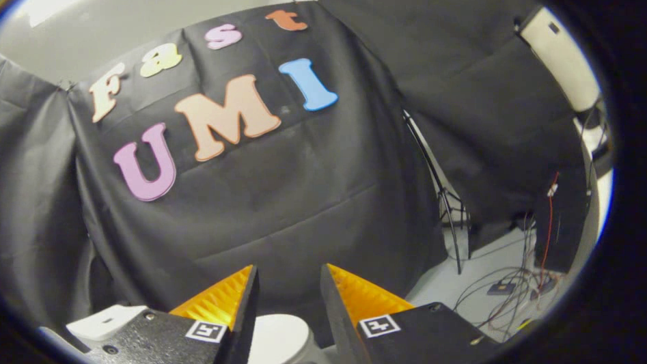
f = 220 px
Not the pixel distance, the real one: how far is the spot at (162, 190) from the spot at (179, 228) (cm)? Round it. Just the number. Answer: 17
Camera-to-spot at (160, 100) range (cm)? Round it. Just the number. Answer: 67
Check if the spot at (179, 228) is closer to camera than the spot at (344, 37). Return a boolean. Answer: true
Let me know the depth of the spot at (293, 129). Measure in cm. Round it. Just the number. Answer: 79
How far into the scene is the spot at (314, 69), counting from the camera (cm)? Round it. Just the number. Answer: 85
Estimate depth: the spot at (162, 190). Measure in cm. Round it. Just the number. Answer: 64
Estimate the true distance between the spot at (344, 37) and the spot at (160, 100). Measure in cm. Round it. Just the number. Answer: 96
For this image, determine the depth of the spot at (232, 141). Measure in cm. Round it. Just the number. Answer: 72
